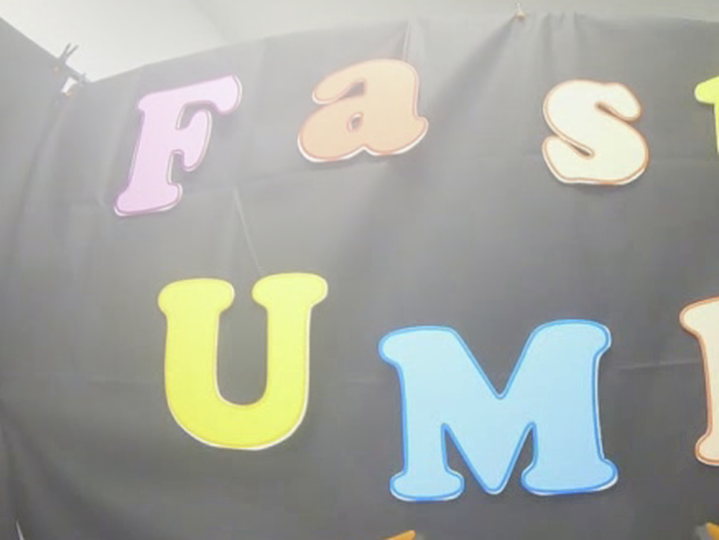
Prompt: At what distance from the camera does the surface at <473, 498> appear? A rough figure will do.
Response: about 70cm

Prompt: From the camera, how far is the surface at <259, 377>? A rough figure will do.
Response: about 80cm

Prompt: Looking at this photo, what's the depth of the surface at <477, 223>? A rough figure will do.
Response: about 79cm

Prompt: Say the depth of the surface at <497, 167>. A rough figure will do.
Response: about 81cm

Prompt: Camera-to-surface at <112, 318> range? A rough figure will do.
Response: about 91cm

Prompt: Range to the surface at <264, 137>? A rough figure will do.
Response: about 93cm

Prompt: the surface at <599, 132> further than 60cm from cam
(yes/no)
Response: yes

